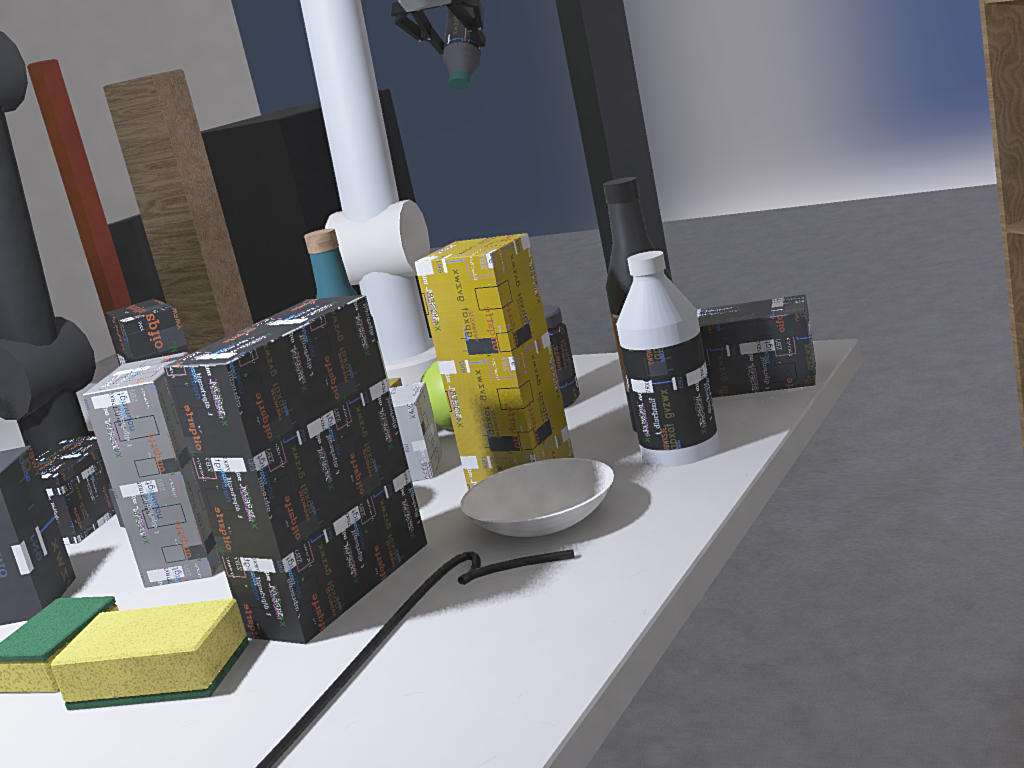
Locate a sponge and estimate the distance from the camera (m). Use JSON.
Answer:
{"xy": [46, 642], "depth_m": 0.899}

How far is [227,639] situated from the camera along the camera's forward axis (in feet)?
2.85

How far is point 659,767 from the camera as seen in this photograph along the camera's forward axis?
70.43 inches

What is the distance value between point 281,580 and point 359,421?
5.40 inches

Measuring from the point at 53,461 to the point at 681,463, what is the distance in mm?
615

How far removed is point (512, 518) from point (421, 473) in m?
0.17

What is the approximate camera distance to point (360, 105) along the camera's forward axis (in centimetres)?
140.1

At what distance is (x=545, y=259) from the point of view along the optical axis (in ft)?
18.30

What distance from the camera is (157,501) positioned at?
40.17 inches

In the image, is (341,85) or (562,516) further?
(341,85)

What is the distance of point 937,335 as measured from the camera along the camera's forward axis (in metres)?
3.40

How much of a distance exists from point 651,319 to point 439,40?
3.067 ft

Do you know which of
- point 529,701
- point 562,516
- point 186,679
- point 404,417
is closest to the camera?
point 529,701

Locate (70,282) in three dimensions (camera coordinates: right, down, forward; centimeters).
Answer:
(-190.6, -43.8, 536.6)

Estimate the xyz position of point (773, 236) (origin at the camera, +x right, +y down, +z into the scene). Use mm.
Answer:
(1061, -598, 5043)

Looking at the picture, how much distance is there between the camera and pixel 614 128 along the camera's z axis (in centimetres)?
391.8

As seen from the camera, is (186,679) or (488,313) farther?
(488,313)

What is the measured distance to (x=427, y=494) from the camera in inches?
44.02
